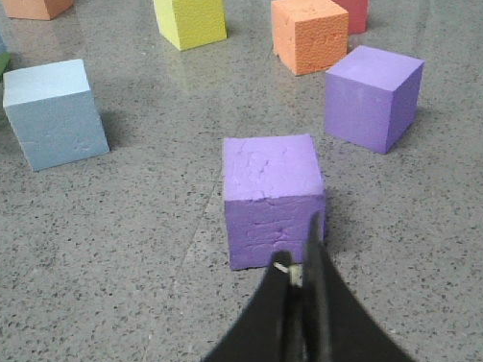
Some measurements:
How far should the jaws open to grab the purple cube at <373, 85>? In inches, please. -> 3.2 inches.
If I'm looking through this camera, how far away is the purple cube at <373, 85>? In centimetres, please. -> 35.9 centimetres.
